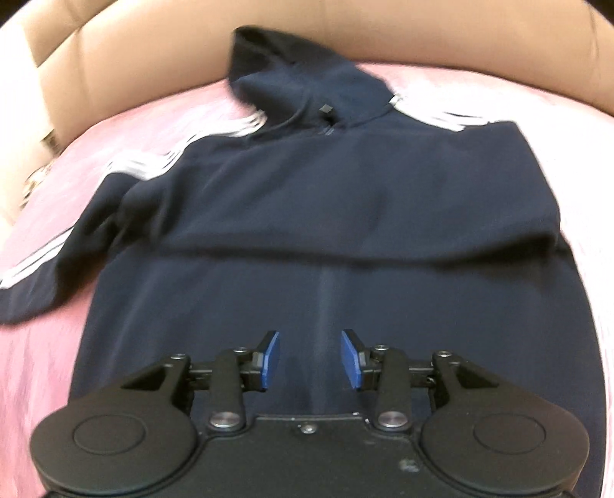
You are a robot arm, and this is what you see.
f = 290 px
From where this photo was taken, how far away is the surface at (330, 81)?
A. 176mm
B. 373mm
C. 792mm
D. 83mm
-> B
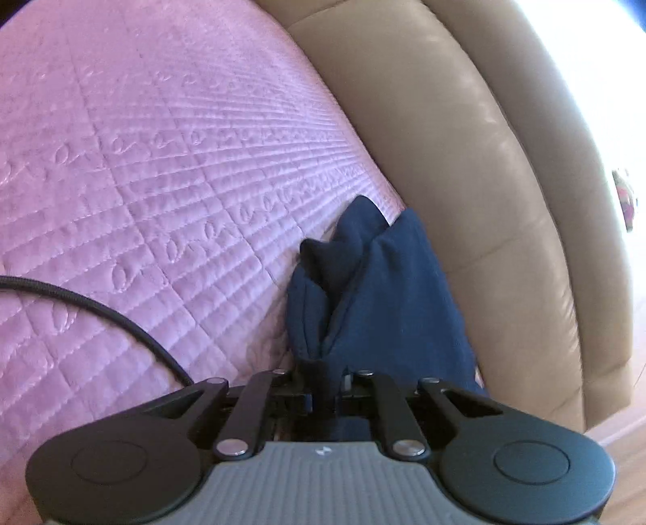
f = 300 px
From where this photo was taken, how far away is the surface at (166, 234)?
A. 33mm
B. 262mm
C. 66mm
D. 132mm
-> D
